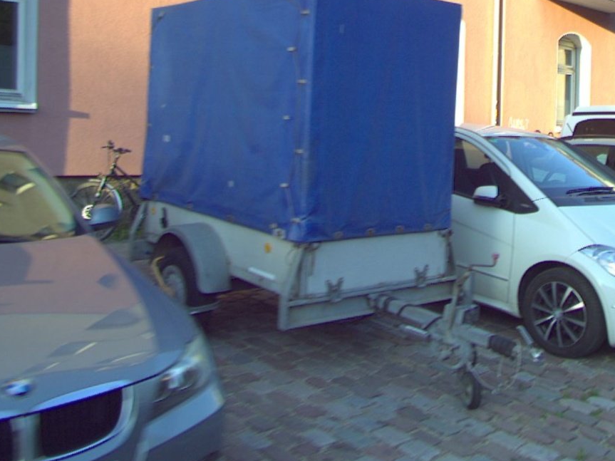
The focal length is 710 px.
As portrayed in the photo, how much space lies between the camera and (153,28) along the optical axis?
5.71m

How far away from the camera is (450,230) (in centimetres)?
495

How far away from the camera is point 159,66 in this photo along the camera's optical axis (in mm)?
5686

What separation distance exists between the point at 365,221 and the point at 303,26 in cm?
123

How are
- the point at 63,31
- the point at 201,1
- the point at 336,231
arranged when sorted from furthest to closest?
the point at 63,31, the point at 201,1, the point at 336,231

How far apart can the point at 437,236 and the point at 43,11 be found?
5.56 m

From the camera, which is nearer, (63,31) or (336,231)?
(336,231)

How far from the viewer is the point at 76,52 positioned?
8.27 metres

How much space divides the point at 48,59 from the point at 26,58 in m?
0.29

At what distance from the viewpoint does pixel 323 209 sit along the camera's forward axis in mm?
4228

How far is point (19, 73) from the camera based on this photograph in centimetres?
829

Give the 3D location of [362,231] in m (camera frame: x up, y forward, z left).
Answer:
(-0.01, 4.46, -0.35)

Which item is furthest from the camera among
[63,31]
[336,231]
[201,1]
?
[63,31]

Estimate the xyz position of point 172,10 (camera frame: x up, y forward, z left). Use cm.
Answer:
(167, 547, 106)

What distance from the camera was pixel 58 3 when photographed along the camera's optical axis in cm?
807

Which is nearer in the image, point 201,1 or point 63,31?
point 201,1

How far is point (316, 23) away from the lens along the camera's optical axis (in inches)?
159

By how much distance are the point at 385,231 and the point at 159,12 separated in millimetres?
2611

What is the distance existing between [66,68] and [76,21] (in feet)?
1.78

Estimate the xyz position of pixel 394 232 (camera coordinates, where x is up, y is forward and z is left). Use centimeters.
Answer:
(-1, 465, -57)

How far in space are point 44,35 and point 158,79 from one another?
308 cm

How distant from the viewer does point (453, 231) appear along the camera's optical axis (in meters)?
5.01
